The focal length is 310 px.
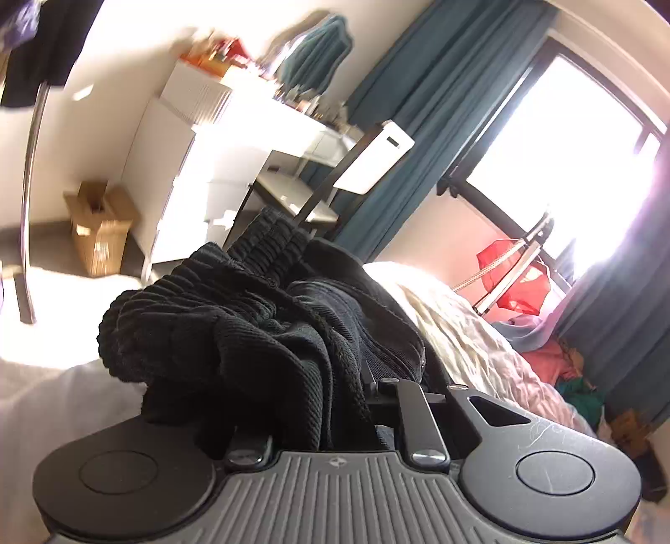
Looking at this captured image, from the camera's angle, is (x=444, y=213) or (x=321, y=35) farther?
(x=444, y=213)

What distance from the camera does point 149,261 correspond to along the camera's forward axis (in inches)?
40.32

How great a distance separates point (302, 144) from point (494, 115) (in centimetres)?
127.4

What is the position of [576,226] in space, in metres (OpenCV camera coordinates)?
(1.476, -0.401, 1.522)

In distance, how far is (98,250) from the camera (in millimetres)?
883

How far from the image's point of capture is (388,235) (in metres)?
1.837

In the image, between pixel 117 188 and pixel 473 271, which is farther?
pixel 473 271

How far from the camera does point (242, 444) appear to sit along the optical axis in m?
0.063

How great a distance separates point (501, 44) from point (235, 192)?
5.897ft

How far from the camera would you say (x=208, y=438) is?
67 millimetres

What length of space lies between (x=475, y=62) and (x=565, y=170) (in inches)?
34.24

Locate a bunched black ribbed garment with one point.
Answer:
(234, 330)

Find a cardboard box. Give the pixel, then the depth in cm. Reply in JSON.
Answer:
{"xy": [98, 225], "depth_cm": 87.8}

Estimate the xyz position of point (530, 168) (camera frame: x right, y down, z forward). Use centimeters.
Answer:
(118.4, -76.5, 158.5)

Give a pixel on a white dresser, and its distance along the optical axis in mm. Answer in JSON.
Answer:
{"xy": [234, 138], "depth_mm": 923}

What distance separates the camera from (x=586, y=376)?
1185mm

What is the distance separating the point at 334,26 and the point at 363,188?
35.14 inches

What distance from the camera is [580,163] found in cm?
142.2

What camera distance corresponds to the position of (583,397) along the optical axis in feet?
3.620
